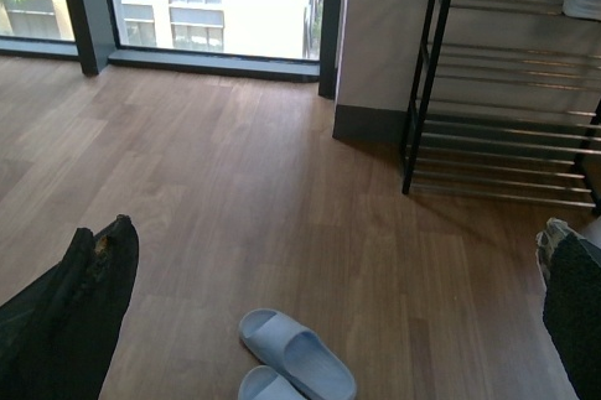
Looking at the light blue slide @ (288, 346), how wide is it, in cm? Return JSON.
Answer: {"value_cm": 7.9}
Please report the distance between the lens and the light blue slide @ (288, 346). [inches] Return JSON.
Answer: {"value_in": 30.1}
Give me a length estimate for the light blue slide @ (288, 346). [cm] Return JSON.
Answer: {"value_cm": 21.2}
